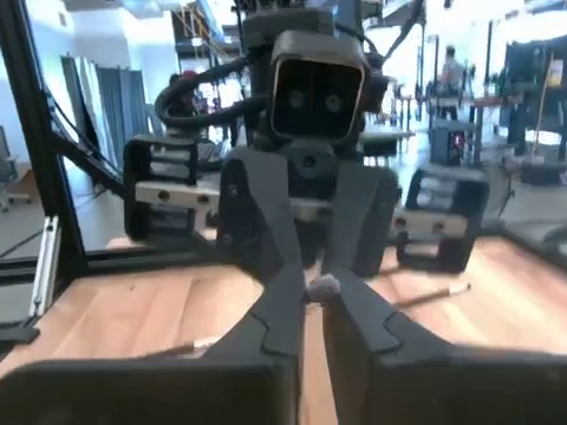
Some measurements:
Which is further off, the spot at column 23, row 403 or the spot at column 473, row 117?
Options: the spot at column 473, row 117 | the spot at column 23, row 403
the spot at column 473, row 117

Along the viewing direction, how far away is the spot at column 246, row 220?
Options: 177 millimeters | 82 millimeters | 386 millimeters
177 millimeters

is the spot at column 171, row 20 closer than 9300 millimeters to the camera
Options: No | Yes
Yes

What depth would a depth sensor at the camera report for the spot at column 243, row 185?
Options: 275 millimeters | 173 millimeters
173 millimeters

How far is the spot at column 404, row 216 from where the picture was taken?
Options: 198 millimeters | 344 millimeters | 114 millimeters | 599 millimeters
198 millimeters

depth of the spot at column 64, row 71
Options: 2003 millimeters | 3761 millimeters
3761 millimeters

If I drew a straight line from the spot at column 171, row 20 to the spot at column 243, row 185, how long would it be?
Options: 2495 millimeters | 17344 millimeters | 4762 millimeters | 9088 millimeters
4762 millimeters

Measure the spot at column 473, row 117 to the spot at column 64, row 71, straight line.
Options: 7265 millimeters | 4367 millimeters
4367 millimeters

